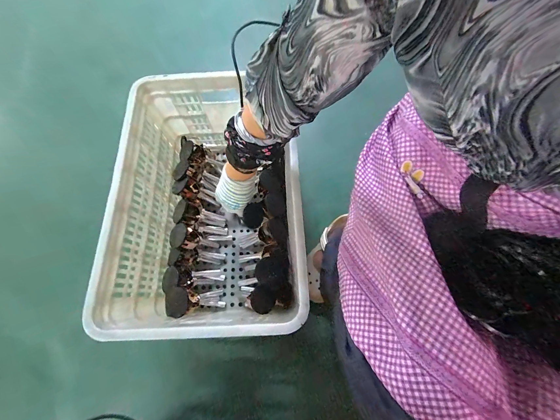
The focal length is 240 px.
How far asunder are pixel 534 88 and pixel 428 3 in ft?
0.29

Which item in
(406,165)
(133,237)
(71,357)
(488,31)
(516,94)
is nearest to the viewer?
(488,31)

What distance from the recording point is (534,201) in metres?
0.26

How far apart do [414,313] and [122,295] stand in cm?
49.9

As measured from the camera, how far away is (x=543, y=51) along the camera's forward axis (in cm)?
14.3

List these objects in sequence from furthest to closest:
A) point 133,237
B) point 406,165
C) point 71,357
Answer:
point 71,357, point 133,237, point 406,165

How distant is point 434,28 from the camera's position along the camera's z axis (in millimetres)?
159

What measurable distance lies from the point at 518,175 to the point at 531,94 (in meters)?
0.07

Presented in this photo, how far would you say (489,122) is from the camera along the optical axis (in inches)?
7.49

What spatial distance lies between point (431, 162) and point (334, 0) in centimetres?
24.2

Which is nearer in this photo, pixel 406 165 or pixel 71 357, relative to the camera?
pixel 406 165

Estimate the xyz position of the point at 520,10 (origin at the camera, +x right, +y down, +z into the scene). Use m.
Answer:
(0.133, -0.109, 0.134)

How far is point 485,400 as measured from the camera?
0.23 m

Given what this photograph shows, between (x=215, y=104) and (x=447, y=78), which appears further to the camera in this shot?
(x=215, y=104)

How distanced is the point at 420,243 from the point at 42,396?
0.96 m

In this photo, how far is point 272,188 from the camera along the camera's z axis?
0.63m

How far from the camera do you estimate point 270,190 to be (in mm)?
629

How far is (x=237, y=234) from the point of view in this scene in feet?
2.35

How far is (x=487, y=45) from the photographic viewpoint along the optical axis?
0.15 metres

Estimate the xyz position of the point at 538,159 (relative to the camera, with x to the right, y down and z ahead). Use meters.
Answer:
(0.207, -0.040, 0.195)

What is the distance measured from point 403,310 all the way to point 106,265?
479mm

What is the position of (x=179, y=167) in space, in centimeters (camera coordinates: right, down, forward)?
(-28.8, -12.0, 69.5)

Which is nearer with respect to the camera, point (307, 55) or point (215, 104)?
point (307, 55)
